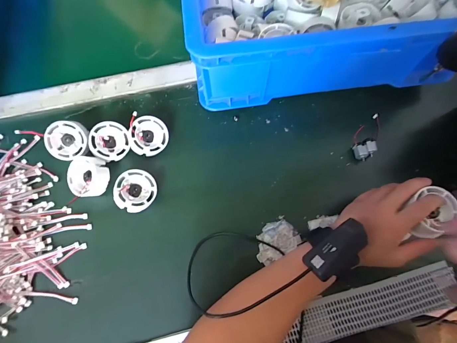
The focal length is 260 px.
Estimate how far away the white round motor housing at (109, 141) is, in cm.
38.2
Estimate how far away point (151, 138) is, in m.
0.38
